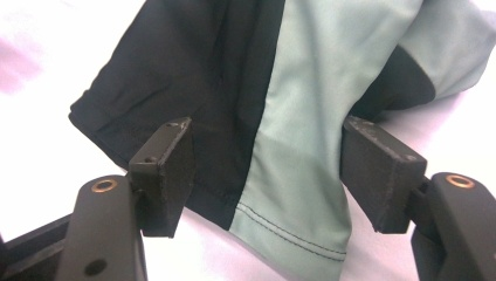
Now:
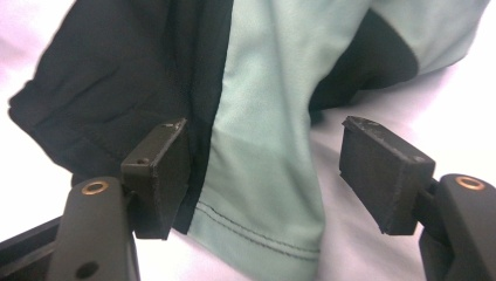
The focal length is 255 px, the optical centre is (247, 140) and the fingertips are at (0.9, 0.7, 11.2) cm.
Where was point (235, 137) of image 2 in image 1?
[275, 150]
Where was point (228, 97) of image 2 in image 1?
[270, 114]
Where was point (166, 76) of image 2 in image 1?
[212, 92]
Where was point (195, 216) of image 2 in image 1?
[236, 214]
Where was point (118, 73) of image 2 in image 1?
[170, 88]
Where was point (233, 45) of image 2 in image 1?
[277, 70]
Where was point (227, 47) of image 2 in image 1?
[271, 71]
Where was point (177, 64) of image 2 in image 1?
[223, 84]
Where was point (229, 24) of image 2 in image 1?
[274, 52]
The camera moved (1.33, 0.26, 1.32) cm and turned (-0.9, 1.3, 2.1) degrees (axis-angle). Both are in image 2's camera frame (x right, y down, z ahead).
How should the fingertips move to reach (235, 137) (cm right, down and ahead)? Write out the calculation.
In image 1: (275, 150)
Lens distortion: small
Corrected for the turn = (275, 150) rotated by (0.9, -1.3, -2.1) degrees = (269, 145)
Disparity in x = 269 - 235 = 34 px
Pixels from centre = 269 - 247 = 22 px
Depth = (focal length × move right - pixels from centre × move ahead) / disparity = (255 × 1.33 - 22 × 1.32) / 34 = (339.15 - 29.04) / 34 = 310.11 / 34 = 9.1 cm
Right of the camera = (x - centre x) × depth / focal length = (235 - 247) × 9.1 / 255 = -0.4 cm
Down from the camera = (y - centre y) × depth / focal length = (137 - 140) × 9.1 / 255 = -0.1 cm
Offset = (right, down, depth) - fingertips = (-0.4, -0.1, 9.1) - (0.9, 0.7, 11.2) = (-1.3, -0.8, -2.1) cm
If I closed now, would that point be between the fingertips? maybe
